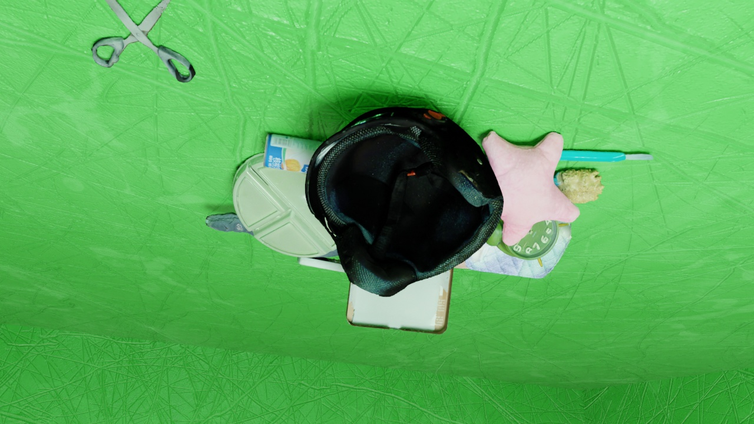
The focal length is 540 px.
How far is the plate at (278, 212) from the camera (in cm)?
95.2
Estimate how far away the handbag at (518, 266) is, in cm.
106.1
